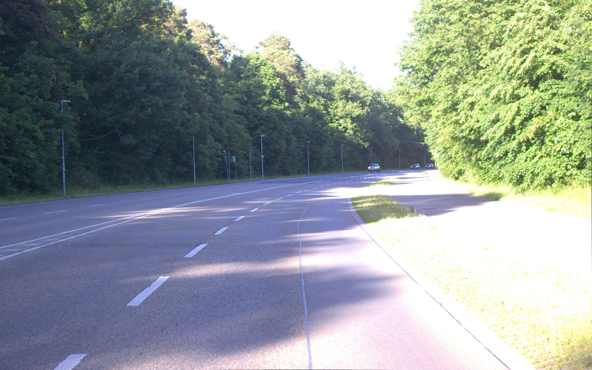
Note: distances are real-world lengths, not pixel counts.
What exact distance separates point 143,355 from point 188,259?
8.25m

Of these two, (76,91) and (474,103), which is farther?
(76,91)

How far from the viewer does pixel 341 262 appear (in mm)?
16274

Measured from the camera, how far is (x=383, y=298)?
474 inches

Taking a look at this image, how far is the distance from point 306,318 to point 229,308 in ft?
3.50

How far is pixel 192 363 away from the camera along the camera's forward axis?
8099mm

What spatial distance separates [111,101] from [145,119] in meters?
3.12

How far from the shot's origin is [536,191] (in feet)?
132

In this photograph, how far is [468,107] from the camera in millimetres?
52951

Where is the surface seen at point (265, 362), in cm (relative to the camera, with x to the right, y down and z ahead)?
(-22, 138, 811)

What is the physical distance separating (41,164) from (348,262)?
134ft

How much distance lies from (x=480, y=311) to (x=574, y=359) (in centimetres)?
279

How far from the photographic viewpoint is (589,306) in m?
10.8

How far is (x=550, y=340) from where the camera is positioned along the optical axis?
357 inches

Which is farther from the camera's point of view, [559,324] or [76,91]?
[76,91]

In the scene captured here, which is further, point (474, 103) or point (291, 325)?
point (474, 103)

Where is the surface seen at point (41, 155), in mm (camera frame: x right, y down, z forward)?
(-13093, -1329, 54738)

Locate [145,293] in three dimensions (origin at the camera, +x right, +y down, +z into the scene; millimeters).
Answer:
(-1724, 1293, 12217)

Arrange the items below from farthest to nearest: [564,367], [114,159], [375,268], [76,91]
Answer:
[114,159]
[76,91]
[375,268]
[564,367]

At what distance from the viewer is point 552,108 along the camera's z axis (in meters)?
41.1

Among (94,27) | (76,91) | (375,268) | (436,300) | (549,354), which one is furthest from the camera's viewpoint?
(94,27)

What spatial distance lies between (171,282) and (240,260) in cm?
311

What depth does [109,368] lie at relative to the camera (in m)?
7.83
